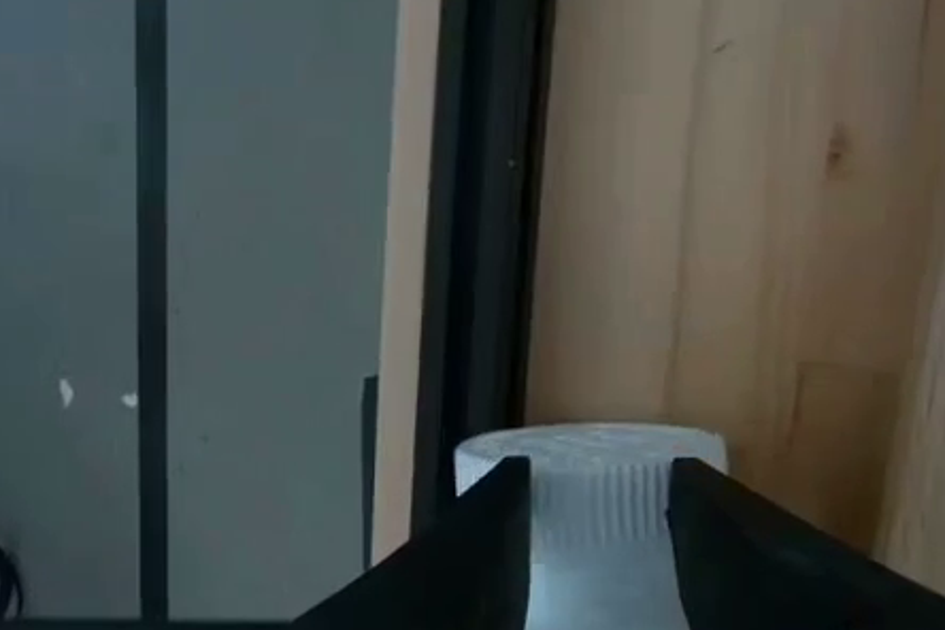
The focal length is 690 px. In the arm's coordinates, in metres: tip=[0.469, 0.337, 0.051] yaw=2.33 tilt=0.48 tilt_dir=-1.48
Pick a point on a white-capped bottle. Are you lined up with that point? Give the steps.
White-capped bottle: at (588, 520)
Spot straight below the gripper: (613, 494)
Offset right in the picture ≈ -0.003 m
Offset up in the picture ≈ -0.004 m
Picture right, in the arm's axes = (cos(yaw), sin(yaw)) = (cos(2.33), sin(2.33)) = (-0.688, 0.725)
Picture up, in the arm's axes = (-sin(yaw), cos(yaw)) = (-0.725, -0.688)
Move = offset right · picture right + offset up · picture up = -0.003 · (-0.688, 0.725) + (-0.004) · (-0.725, -0.688) = (0.005, 0.001) m
Goal = tip + move = (0.469, 0.337) + (0.005, 0.001) = (0.474, 0.338) m
Length of the move = √(0.005² + 0.001²) = 0.005 m
Lined up (within 0.02 m)? 0.005 < 0.02, so yes
